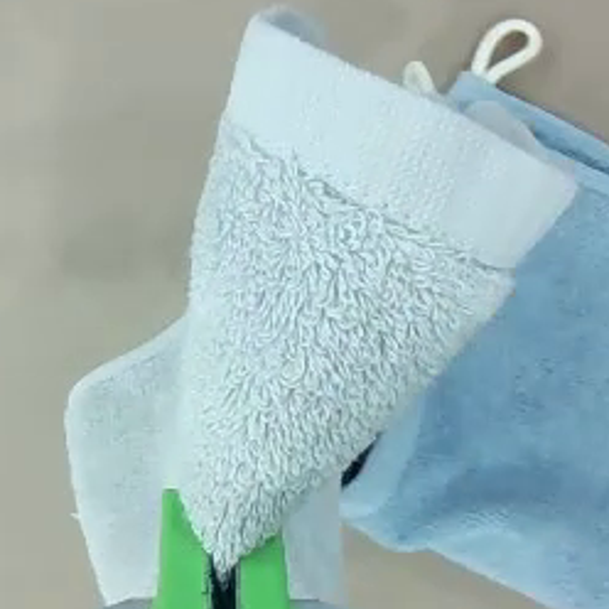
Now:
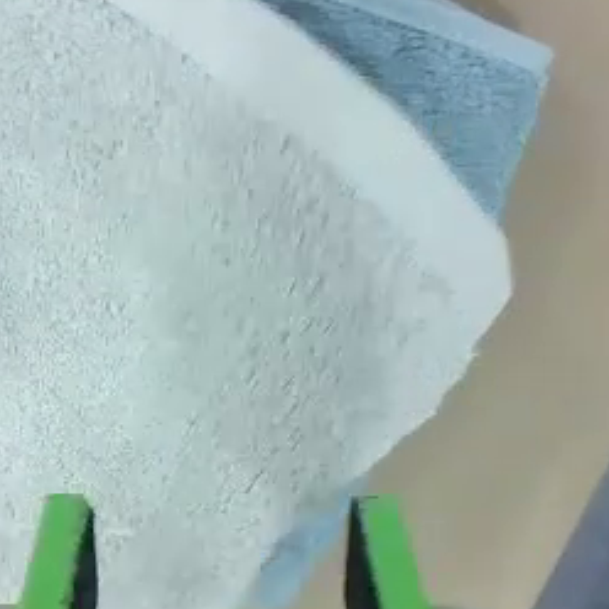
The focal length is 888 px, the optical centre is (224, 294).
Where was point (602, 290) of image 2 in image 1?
out of view
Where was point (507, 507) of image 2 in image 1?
out of view
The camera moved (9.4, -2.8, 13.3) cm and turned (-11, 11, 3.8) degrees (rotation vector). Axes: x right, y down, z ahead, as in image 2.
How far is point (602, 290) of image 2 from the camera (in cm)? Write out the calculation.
Match in image 1: out of view, so can't triangulate
Depth ≈ 24.9 cm
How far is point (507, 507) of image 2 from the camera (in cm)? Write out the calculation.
Match in image 1: out of view, so can't triangulate
Depth ≈ 27.0 cm
